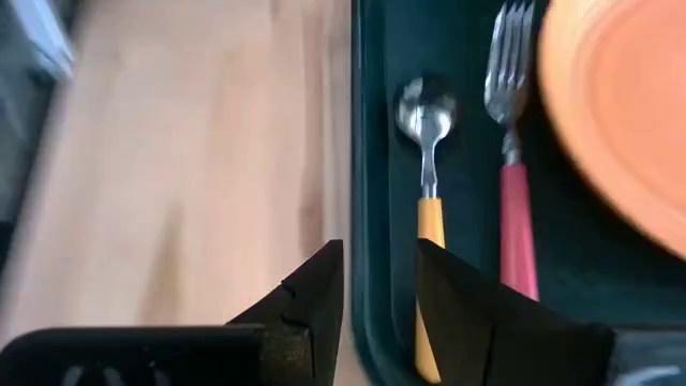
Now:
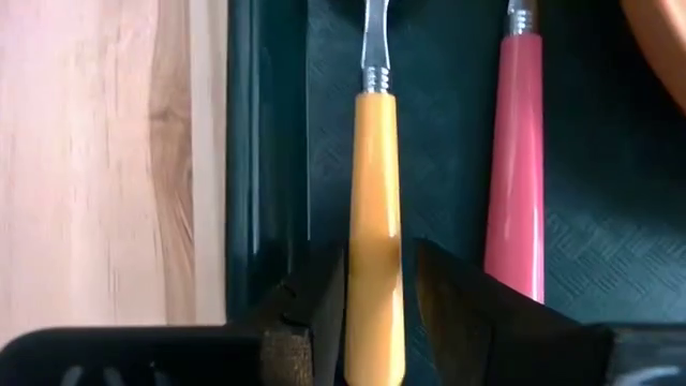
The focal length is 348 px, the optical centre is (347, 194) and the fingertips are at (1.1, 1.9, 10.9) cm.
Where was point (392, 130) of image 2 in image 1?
[440, 222]
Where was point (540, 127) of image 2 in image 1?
[528, 215]
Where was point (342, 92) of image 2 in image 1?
[410, 202]
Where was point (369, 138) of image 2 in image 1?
[427, 227]
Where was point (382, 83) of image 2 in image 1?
[433, 192]
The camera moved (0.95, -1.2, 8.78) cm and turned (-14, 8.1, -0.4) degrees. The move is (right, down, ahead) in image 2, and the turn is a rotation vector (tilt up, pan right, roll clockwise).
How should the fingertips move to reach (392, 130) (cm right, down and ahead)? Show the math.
Same point in image 1: (440, 222)
Lens distortion: small
With the camera's turn undone = (440, 222) rotated by (14, -8.1, 0.4) degrees = (389, 137)
Parallax in y = 137 - 130 = 7 px, too small to triangulate
Depth ≈ 10.9 cm
Right of the camera = (x - centre x) * depth / focal length = (392 - 347) * 10.9 / 348 = 1.4 cm
Down from the camera = (y - centre y) * depth / focal length = (130 - 194) * 10.9 / 348 = -2.0 cm
Offset = (right, down, depth) - fingertips = (1.4, -2.0, 10.9) - (1.1, 1.9, 10.9) = (0.3, -3.9, 0.0) cm
Would closing now pinch that exact spot? no
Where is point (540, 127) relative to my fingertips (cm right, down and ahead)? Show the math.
Same point in image 1: (528, 215)
Lens distortion: small
With the camera's turn undone = (528, 215) rotated by (14, -8.1, 0.4) degrees = (471, 131)
Parallax in x = 471 - 540 = -69 px
Pixels from centre = 471 - 347 = 124 px
Depth = (focal length * move right - pixels from centre * move ahead) / parallax = (348 * 0.95 - 124 * 8.78) / (-69) = (330.6 - 1088.72) / (-69) = -758.12 / (-69) = 11.0 cm
Right of the camera = (x - centre x) * depth / focal length = (540 - 347) * 11.0 / 348 = 6.1 cm
Down from the camera = (y - centre y) * depth / focal length = (127 - 194) * 11.0 / 348 = -2.1 cm
Offset = (right, down, depth) - fingertips = (6.1, -2.1, 11.0) - (1.1, 1.9, 10.9) = (5.0, -4.0, 0.1) cm
Would closing now pinch that exact spot? no
